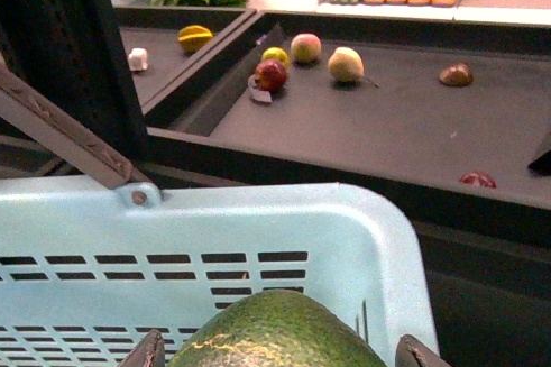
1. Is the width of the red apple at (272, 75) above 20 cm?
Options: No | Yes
No
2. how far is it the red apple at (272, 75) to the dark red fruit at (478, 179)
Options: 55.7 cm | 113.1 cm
55.7 cm
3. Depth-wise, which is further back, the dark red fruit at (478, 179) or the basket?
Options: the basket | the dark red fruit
the dark red fruit
